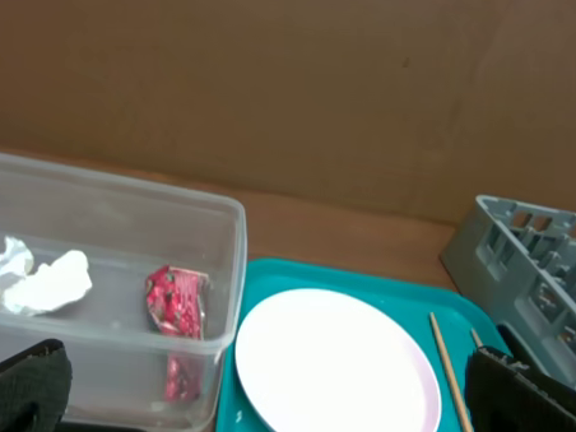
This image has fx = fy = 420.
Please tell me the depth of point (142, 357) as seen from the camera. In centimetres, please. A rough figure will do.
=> about 26 centimetres
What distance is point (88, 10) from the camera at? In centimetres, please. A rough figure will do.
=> about 51 centimetres
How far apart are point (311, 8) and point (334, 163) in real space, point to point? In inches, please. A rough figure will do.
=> about 9 inches
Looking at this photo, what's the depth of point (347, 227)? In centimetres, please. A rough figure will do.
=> about 62 centimetres
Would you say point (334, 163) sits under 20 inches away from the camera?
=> no
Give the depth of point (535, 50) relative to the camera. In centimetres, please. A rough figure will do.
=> about 57 centimetres
